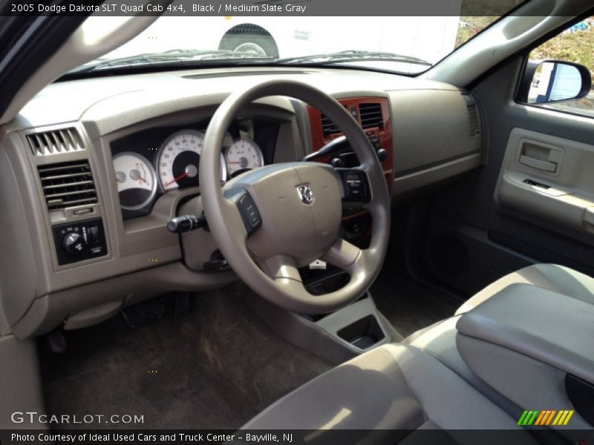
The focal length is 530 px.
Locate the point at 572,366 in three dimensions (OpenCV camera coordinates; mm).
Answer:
(519, 271, 1005)

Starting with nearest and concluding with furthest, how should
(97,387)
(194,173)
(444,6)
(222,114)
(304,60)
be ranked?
(222,114) < (194,173) < (97,387) < (304,60) < (444,6)

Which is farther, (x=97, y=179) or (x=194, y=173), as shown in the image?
(x=194, y=173)

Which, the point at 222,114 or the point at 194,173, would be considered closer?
the point at 222,114

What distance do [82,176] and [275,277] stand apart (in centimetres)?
52

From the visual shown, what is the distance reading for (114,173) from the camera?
1327mm

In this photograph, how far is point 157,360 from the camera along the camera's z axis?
6.40ft

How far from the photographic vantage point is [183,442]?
1.78m

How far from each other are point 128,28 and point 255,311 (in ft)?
4.55

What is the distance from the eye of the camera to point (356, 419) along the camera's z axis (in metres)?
1.09

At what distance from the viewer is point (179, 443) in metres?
1.77

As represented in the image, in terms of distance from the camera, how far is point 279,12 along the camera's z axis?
7.39 feet

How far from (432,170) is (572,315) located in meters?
1.20

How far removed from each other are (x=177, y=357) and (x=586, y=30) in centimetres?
204

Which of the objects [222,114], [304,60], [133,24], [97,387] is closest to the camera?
[133,24]

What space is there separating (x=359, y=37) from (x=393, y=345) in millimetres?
1957

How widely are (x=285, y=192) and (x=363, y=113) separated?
2.67ft

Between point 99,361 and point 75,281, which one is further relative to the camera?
point 99,361

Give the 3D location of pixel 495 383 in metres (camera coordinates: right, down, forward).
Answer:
(0.42, 0.34, 1.14)

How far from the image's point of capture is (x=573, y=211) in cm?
207

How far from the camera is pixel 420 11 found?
9.62 feet

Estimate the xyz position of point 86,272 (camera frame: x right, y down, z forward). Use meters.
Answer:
(-0.53, 0.13, 1.34)

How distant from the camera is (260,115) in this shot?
1574 mm
